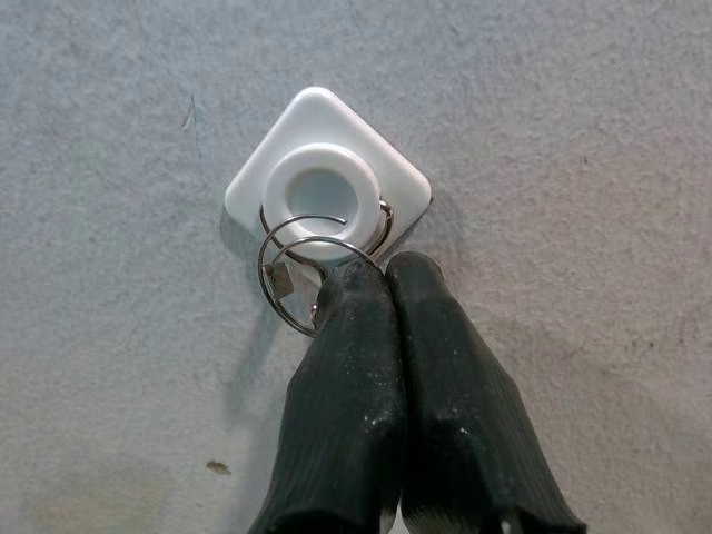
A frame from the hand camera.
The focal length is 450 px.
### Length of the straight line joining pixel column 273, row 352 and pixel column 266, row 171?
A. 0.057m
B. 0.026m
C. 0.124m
A

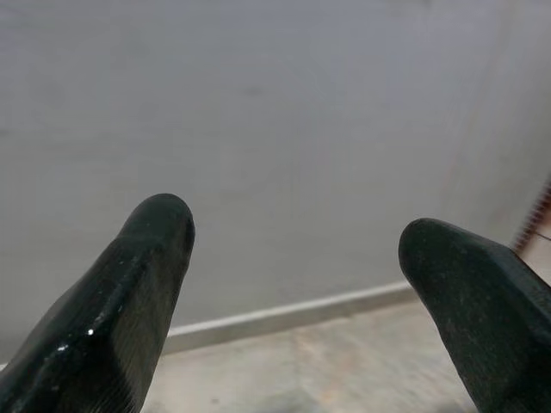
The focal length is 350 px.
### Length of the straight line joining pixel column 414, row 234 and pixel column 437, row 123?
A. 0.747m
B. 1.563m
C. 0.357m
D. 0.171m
A

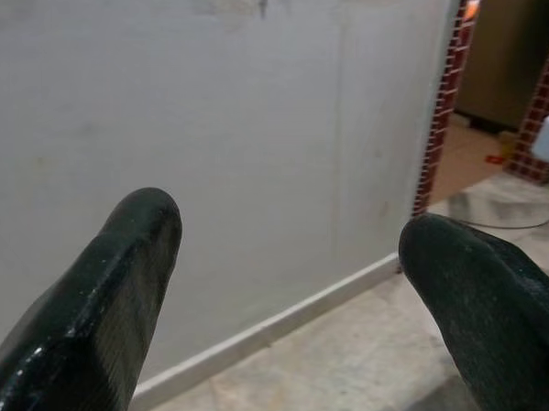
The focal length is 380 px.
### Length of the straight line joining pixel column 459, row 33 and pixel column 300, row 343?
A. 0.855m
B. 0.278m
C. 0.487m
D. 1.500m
A

